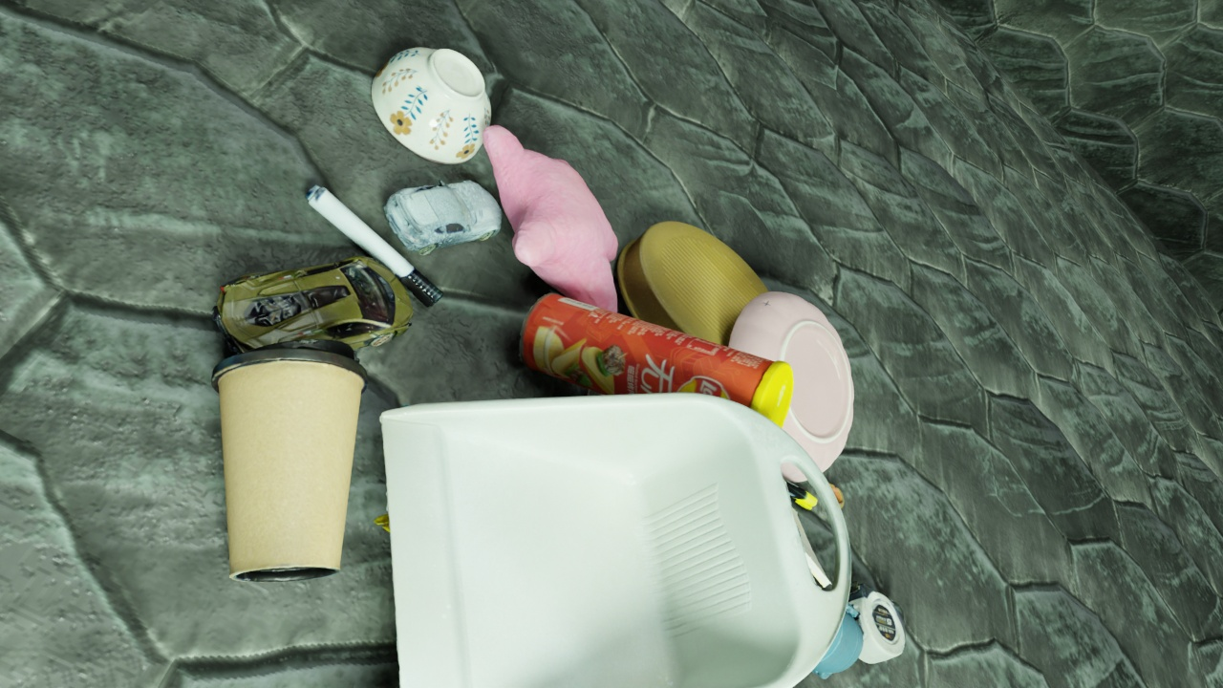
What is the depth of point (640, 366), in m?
0.66
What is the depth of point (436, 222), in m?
0.74
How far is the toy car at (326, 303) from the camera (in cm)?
62.6
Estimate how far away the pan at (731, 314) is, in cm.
91.6
